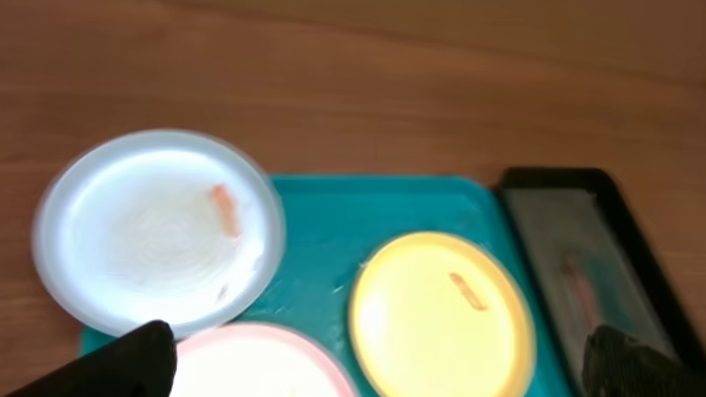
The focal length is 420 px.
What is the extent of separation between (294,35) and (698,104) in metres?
0.810

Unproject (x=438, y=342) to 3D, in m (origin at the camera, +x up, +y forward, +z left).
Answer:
(-0.140, 0.405, -0.083)

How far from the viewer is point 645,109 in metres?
0.734

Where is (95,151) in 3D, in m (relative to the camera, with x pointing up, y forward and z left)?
(0.039, 0.365, 0.215)

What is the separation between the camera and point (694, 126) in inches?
29.54

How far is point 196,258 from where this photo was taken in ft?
1.262

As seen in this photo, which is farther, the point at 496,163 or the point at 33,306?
the point at 496,163

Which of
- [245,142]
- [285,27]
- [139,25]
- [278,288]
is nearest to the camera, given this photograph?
[278,288]

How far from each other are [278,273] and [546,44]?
1.964 ft

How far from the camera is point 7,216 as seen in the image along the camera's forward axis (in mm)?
370

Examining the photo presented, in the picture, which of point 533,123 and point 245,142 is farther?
point 533,123

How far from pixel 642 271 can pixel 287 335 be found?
0.438 metres

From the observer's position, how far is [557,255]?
500 millimetres

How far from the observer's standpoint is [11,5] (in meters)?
0.482

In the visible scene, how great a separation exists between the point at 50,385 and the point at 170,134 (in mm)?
362

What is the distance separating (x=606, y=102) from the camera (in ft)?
2.328

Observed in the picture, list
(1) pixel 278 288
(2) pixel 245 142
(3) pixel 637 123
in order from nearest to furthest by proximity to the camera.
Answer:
(1) pixel 278 288
(2) pixel 245 142
(3) pixel 637 123

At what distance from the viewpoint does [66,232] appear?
1.136 ft

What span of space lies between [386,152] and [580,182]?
0.901ft

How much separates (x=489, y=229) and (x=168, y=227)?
34.3 centimetres

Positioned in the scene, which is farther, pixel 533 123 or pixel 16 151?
pixel 533 123

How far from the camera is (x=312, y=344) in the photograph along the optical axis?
0.377 meters

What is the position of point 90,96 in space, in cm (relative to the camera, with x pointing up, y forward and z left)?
(10.5, 45.0, 27.0)
